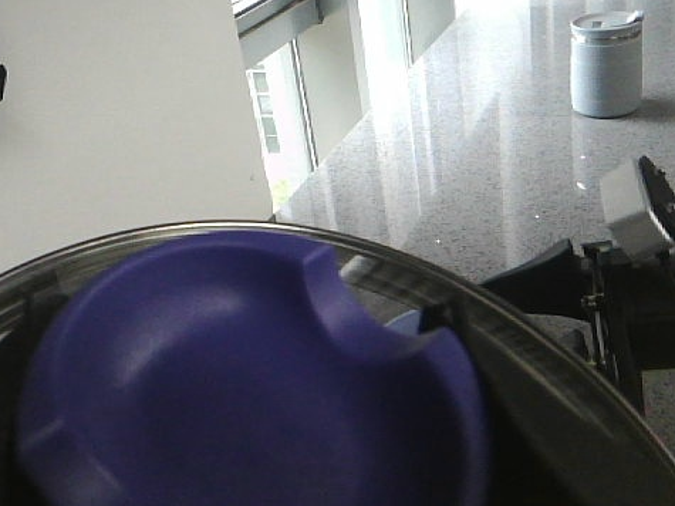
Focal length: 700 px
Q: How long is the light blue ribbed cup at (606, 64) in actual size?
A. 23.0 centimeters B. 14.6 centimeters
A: B.
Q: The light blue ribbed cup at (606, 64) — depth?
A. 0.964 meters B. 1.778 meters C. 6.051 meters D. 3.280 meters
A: A.
